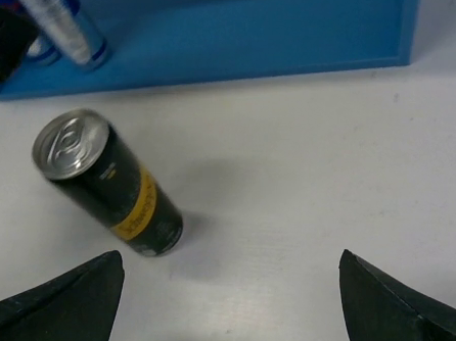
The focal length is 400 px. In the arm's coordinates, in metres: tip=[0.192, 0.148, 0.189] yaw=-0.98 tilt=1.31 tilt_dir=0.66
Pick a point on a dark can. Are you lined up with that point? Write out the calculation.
Dark can: at (82, 154)
Going straight down, the gripper lands at: (298, 332)
Offset right in the image ≈ -0.110 m
Offset up in the image ≈ 0.091 m
Image right, in the arm's axes = (cos(yaw), sin(yaw)) = (cos(-0.98), sin(-0.98)) = (0.557, -0.830)
Image up, in the arm's axes = (-sin(yaw), cos(yaw)) = (0.830, 0.557)
Move = offset right · image right + offset up · image up = -0.110 · (0.557, -0.830) + 0.091 · (0.830, 0.557) = (0.014, 0.142) m
New position = tip + move = (0.192, 0.148) + (0.014, 0.142) = (0.206, 0.290) m
Distance to move = √(0.014² + 0.142²) = 0.143 m
Lined up (within 0.02 m)? 0.143 ≥ 0.02, so no
